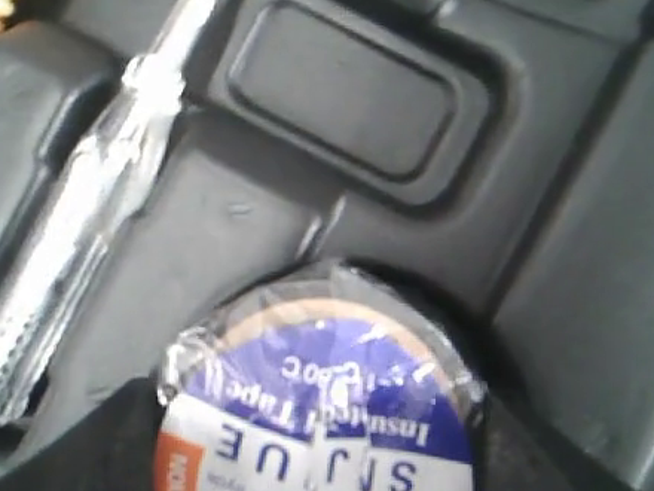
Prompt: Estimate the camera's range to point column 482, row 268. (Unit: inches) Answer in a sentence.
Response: The distance between the lens and point column 482, row 268 is 5.3 inches.

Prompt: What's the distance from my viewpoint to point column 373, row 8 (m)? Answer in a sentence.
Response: From where the picture was taken, point column 373, row 8 is about 0.138 meters away.

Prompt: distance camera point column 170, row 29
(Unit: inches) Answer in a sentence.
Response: The distance between the lens and point column 170, row 29 is 5.3 inches.

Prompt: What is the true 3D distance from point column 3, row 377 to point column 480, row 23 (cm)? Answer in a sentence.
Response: From point column 3, row 377 to point column 480, row 23 it is 10.7 centimeters.

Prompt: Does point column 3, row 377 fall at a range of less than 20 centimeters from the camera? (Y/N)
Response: Y

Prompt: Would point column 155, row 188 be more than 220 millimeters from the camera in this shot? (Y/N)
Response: N

